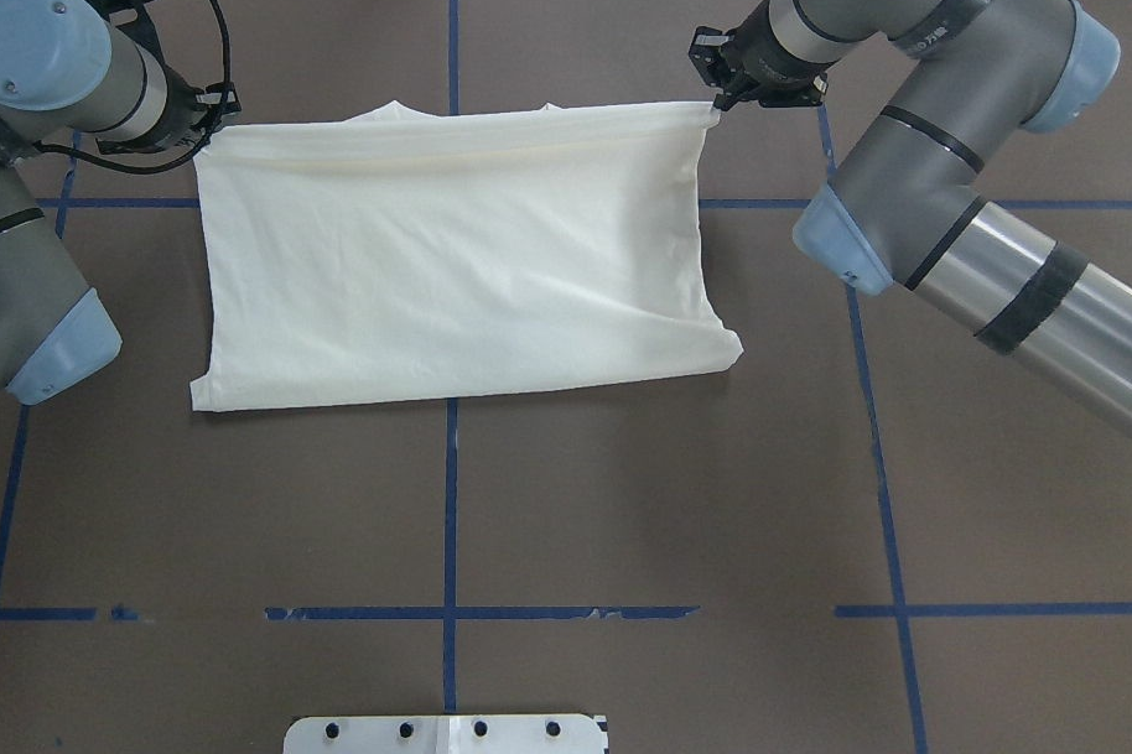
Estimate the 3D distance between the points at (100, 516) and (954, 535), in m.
0.78
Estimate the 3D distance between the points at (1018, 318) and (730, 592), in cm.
35.4
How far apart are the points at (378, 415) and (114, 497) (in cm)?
24.9
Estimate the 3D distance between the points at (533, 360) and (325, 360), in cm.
19.6
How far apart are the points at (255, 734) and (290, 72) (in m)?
0.66
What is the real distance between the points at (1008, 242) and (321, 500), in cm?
57.7
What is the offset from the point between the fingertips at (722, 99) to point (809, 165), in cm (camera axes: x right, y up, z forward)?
11.5, -5.0, 8.1
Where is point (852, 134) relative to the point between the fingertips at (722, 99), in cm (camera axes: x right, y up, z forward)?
16.8, -1.4, 9.6
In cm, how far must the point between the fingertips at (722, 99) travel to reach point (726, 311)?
20.6
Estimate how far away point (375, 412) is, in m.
0.82
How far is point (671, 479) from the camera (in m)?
0.80
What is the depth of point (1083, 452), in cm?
81.4
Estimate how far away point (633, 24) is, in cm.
97.9
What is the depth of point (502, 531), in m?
0.79
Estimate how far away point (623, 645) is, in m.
0.75
